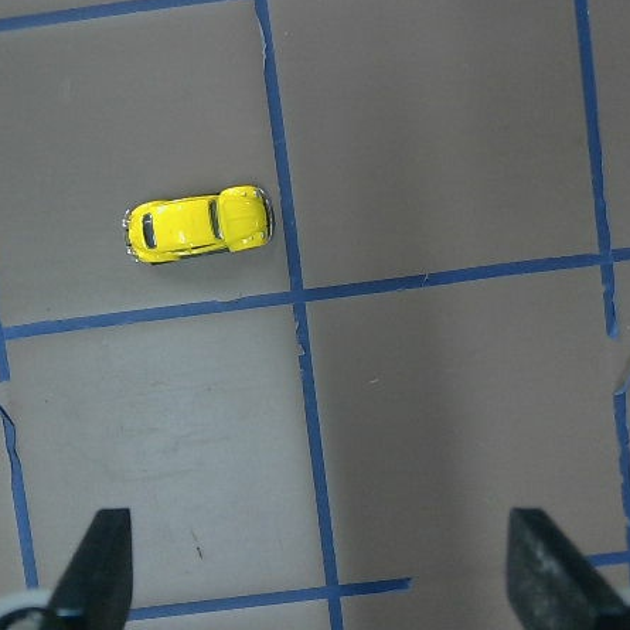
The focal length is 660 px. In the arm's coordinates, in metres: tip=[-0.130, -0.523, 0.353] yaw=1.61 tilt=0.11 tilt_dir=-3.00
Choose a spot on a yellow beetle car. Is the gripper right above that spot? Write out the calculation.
Yellow beetle car: at (230, 220)
Going straight down, the gripper lands at: (290, 365)
Error right in the image ≈ -0.043 m
Error up in the image ≈ 0.113 m
Image right, in the arm's axes = (cos(yaw), sin(yaw)) = (cos(1.61), sin(1.61)) = (-0.039, 0.999)
Image up, in the arm's axes = (-sin(yaw), cos(yaw)) = (-0.999, -0.039)
Move = error right * image right + error up * image up = -0.043 * (-0.039, 0.999) + 0.113 * (-0.999, -0.039) = (-0.111, -0.047) m
New position = tip + move = (-0.130, -0.523) + (-0.111, -0.047) = (-0.241, -0.570) m
Distance to move = sqrt((-0.111)^2 + (-0.047)^2) = 0.121 m
Lined up (within 0.02 m)? 0.121 >= 0.02, so no
